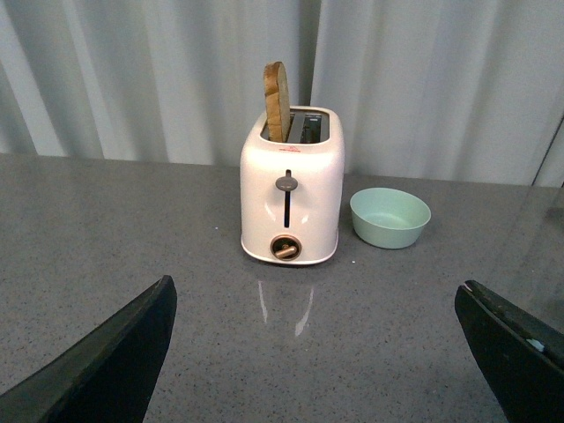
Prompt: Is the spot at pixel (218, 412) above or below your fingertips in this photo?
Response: In the photo, the spot at pixel (218, 412) is below the fingertips.

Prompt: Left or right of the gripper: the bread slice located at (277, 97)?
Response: left

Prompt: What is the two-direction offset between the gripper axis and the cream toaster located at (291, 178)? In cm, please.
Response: The gripper should go 0.2 centimetres right and 8.6 centimetres down.

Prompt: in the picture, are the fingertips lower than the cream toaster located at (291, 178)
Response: Yes.

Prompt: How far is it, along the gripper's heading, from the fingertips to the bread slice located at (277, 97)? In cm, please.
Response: 36.4 centimetres forward.

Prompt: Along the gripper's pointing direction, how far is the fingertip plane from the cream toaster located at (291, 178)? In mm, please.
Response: Something like 273 millimetres.

